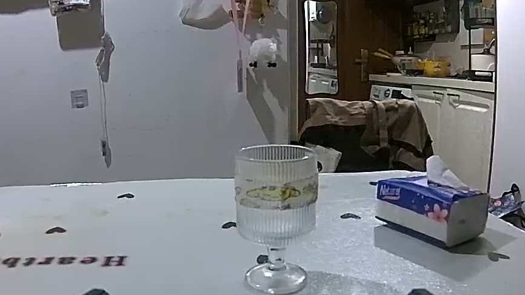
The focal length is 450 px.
distance camera the tissue box
[cm]
The tissue box sits about 47.0 centimeters away.
Width across the tissue box, please. [cm]
Just about 6.1 centimeters.
